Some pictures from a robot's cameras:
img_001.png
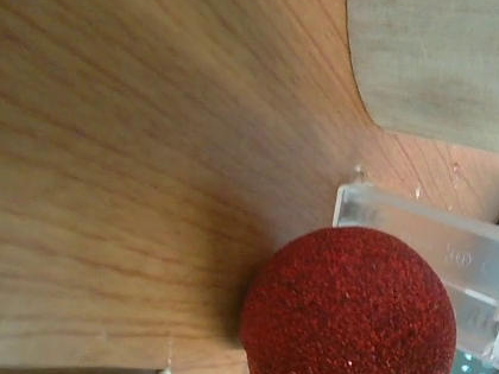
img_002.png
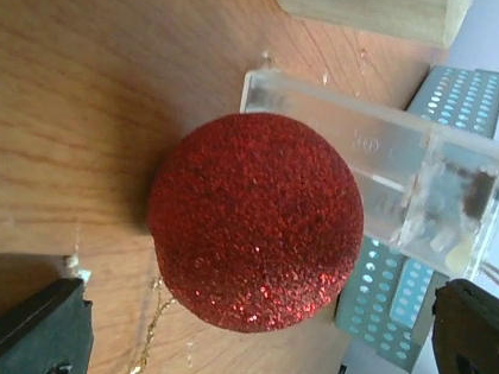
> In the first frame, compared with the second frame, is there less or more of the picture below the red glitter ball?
less
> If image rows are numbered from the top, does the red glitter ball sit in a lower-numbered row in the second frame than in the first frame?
yes
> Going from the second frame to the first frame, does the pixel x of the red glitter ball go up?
yes
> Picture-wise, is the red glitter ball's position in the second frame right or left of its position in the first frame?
left
